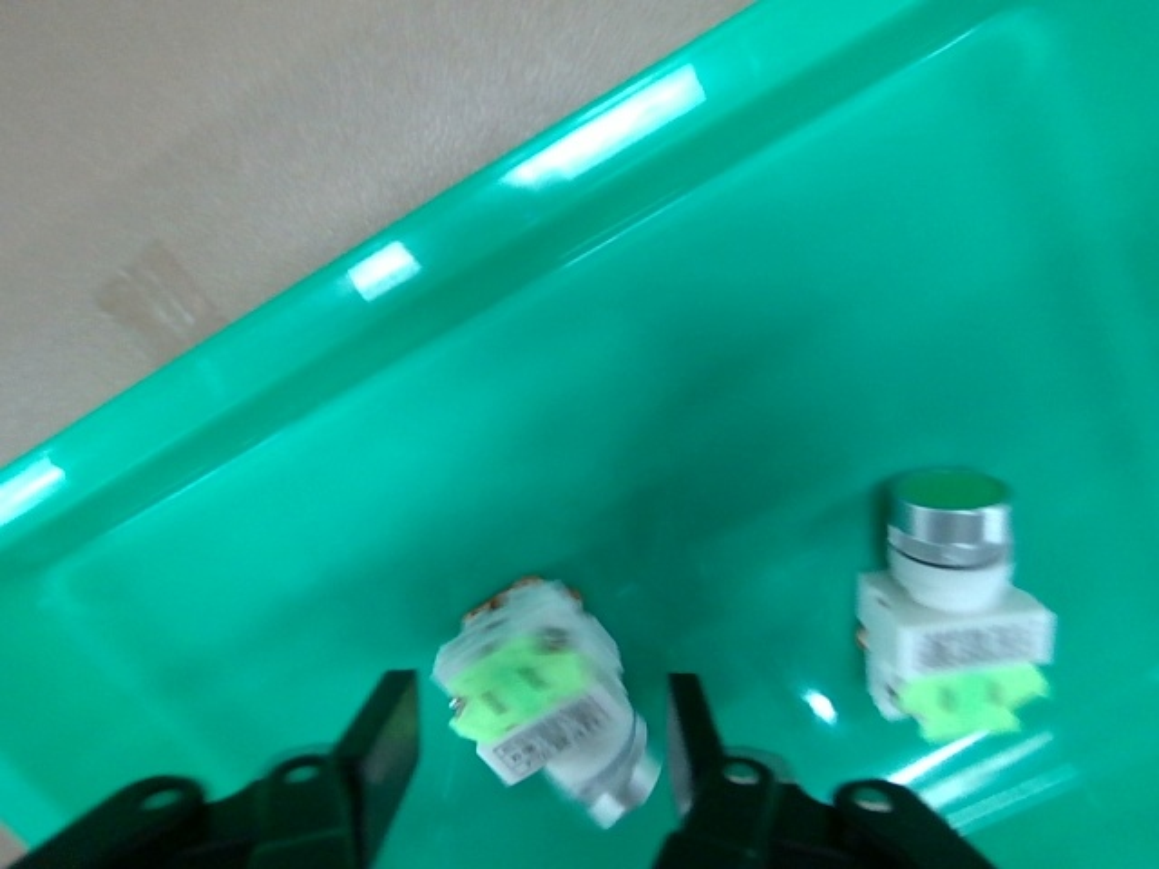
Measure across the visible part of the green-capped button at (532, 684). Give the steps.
Real size ≈ 6.6 cm
Endpoints: (471, 613), (637, 804)
Size in pixels = √((637 - 471)² + (804 - 613)²) = 253 px
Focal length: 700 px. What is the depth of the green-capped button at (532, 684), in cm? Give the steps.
Depth = focal length · real size / size in pixels = 700 · 6.6 / 253 = 18.3 cm
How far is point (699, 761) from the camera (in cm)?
12.0
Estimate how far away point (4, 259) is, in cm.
15.8
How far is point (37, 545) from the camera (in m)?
0.171
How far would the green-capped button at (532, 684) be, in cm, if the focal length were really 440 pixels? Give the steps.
Depth = focal length · real size / size in pixels = 440 · 6.6 / 253 = 11.5 cm
